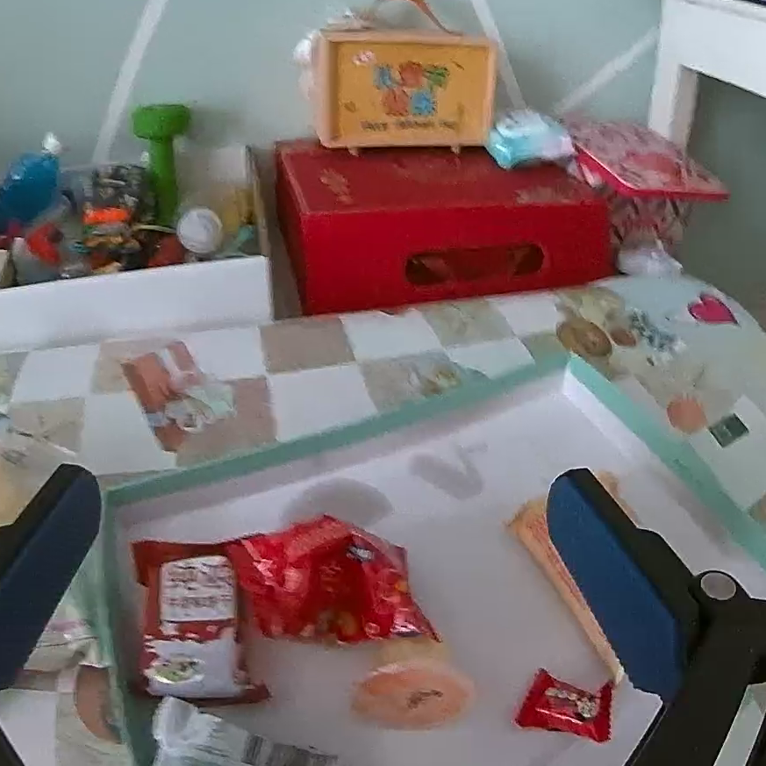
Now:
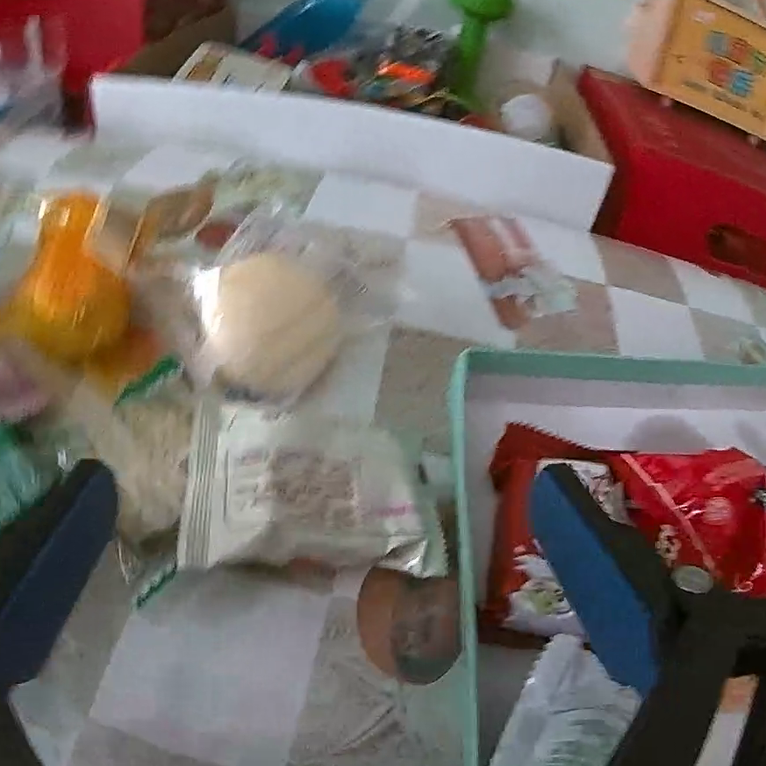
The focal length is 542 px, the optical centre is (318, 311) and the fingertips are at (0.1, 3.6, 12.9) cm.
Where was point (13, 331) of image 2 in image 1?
out of view
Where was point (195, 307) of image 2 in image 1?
out of view
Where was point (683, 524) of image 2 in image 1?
[275, 595]
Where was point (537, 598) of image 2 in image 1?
[164, 671]
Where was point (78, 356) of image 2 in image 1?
out of view
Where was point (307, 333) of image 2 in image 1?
out of view
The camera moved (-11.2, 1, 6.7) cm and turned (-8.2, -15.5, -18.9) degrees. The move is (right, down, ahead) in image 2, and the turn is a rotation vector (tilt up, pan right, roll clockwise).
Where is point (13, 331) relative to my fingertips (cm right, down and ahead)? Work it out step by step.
In image 1: out of view, so can't triangulate
Depth ≈ 19.8 cm
Right of the camera ≈ -12.6 cm
Down from the camera ≈ 0.8 cm
Offset = (right, down, depth) - fingertips = (-12.6, 0.8, 19.8) - (0.1, 3.6, 12.9) = (-12.7, -2.8, 6.9) cm
Between the fingers? no
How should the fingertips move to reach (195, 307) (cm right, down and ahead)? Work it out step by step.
In image 1: out of view, so can't triangulate
Depth ≈ 20.6 cm
Right of the camera = (x - centre x) * depth / focal length = (195 - 318) * 20.6 / 542 = -4.7 cm
Down from the camera = (y - centre y) * depth / focal length = (307 - 311) * 20.6 / 542 = -0.2 cm
Offset = (right, down, depth) - fingertips = (-4.7, -0.2, 20.6) - (0.1, 3.6, 12.9) = (-4.8, -3.8, 7.7) cm
Between the fingers? no
